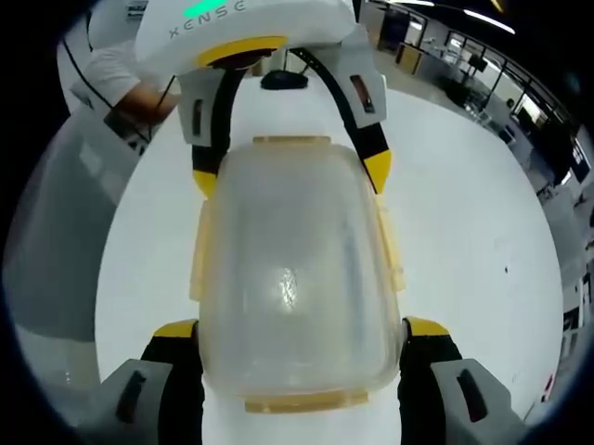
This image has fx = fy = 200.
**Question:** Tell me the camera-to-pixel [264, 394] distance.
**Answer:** About 6.9 cm.

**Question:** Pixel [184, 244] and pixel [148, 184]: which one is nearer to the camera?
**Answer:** pixel [184, 244]

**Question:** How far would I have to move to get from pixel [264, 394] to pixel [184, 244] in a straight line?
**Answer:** approx 16.0 cm

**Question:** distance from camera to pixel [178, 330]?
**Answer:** The camera is 7.6 cm from pixel [178, 330].

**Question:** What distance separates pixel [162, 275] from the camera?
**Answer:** 15.9 cm, roughly.

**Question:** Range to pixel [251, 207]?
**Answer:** It's about 12.2 cm away.

